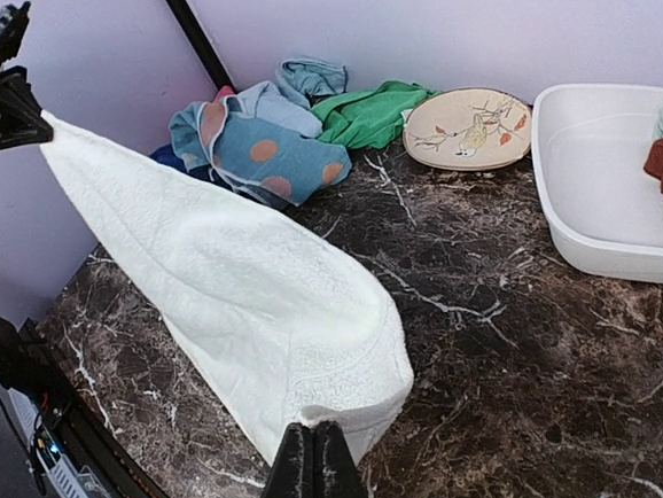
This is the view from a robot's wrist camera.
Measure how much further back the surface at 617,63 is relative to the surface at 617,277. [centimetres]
About 9.8 centimetres further away.
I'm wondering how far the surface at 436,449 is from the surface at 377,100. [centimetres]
Looks like 52.5 centimetres.
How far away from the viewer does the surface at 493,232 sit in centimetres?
The depth is 43.4 centimetres.
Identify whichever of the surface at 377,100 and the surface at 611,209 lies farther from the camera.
The surface at 377,100 is deeper.
